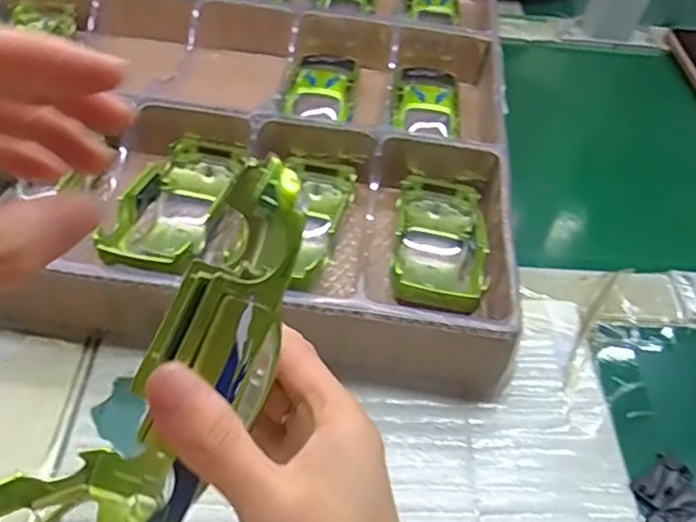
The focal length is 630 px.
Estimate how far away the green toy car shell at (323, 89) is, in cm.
47.8
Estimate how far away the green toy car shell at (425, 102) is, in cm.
47.8
